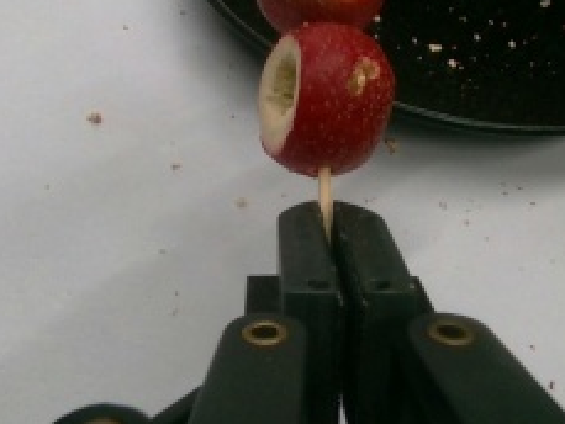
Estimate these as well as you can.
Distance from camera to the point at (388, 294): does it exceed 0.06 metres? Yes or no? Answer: Yes.
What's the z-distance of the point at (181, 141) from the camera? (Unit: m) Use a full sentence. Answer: The z-distance from the camera to the point at (181, 141) is 0.171 metres.
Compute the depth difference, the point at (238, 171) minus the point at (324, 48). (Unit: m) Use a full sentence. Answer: Along the depth axis, the point at (238, 171) lies beyond the point at (324, 48) by 0.081 metres.
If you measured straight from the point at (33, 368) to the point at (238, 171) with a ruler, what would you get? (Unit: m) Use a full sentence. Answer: The distance from the point at (33, 368) to the point at (238, 171) is 0.079 metres.
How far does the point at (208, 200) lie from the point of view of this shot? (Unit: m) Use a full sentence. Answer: Judging by eye, the point at (208, 200) is 0.159 metres from the camera.
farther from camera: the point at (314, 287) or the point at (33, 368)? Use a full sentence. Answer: Of the point at (314, 287) and the point at (33, 368), the one sitting further away is the point at (33, 368).
